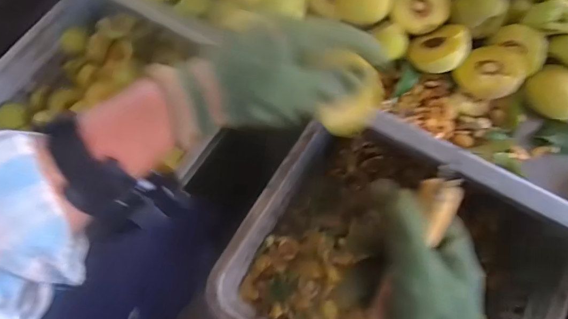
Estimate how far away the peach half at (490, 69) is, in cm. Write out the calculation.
Edges: (452, 72), (528, 71)
Actual size: about 7.6 cm
Apparent size = sqrt((528 - 452)^2 + (72 - 71)^2) = 76 px
Focal length: about 400 px
Depth = focal length * actual size / apparent size = 400 * 7.6 / 76 = 40.0 cm
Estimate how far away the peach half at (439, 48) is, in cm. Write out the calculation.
Edges: (408, 60), (470, 33)
Actual size: about 7.1 cm
Apparent size = sqrt((470 - 408)^2 + (60 - 33)^2) = 68 px
Depth = focal length * actual size / apparent size = 400 * 7.1 / 68 = 41.8 cm
